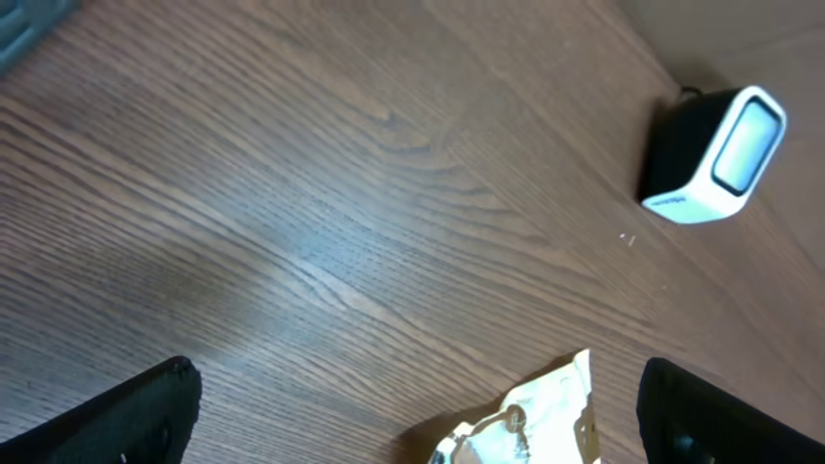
The estimated width of the scanner at (718, 154) is 10.9 cm.
The bag at (542, 419) lies at roughly 35.0 cm from the camera.
